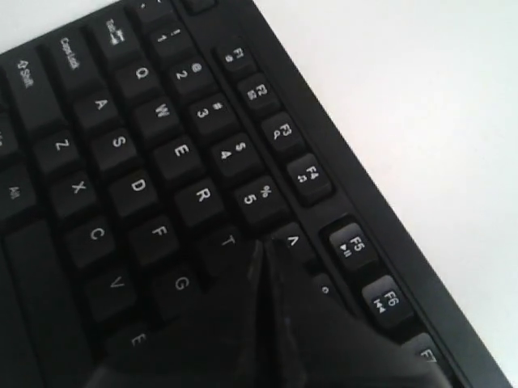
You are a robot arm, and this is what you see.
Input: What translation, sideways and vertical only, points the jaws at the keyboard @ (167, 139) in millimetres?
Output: 35 mm left / 35 mm up
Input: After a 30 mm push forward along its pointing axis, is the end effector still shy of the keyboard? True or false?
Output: true
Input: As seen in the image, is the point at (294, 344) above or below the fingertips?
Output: below
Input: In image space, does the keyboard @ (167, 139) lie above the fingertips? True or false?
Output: true
